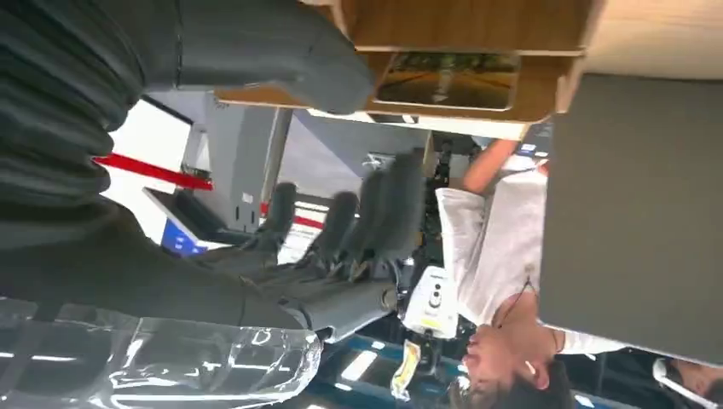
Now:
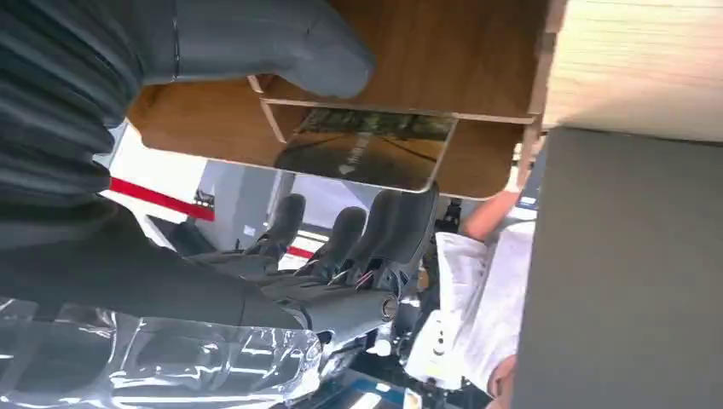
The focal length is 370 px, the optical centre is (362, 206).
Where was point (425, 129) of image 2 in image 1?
[494, 64]
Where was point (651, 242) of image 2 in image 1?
[650, 169]
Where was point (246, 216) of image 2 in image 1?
[243, 184]
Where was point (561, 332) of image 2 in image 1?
[577, 247]
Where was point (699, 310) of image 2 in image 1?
[689, 221]
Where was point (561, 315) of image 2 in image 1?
[576, 233]
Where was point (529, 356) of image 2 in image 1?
[551, 267]
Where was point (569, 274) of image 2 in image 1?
[582, 200]
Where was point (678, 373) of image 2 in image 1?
[672, 271]
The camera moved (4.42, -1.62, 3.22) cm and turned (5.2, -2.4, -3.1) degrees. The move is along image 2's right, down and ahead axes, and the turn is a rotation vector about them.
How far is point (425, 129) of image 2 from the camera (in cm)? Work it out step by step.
In image 1: (494, 64)
Lens distortion: small
Without the rotation = (494, 64) rotated by (-5.2, 2.4, 3.1) degrees = (514, 107)
Parallax in x = 514 - 425 = 89 px
Pixels from centre = 514 - 362 = 152 px
Depth = (focal length * move right - pixels from centre * move ahead) / parallax = (370 * 4.42 - 152 * 3.22) / 89 = (1635.4 - 489.44) / 89 = 1145.96 / 89 = 12.9 cm
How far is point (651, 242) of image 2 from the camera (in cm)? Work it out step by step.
In image 1: (650, 169)
Lens distortion: small
Without the rotation = (650, 169) rotated by (-5.2, 2.4, 3.1) degrees = (676, 219)
Parallax in x = 676 - 651 = 25 px
Pixels from centre = 676 - 362 = 314 px
Depth = (focal length * move right - pixels from centre * move ahead) / parallax = (370 * 4.42 - 314 * 3.22) / 25 = (1635.4 - 1011.08) / 25 = 624.32 / 25 = 25.0 cm
